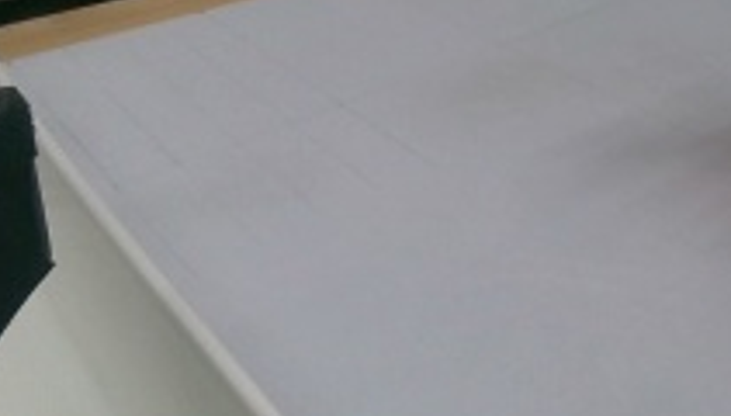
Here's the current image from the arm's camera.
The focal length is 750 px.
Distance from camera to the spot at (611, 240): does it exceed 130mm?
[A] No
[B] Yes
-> B
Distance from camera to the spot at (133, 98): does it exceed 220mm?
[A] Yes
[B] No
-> A
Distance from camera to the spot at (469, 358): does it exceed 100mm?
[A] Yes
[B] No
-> A
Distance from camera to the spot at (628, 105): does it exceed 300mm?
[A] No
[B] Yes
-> B
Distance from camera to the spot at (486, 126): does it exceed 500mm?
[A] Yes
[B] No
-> B
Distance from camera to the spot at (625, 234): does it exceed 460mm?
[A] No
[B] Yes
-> A
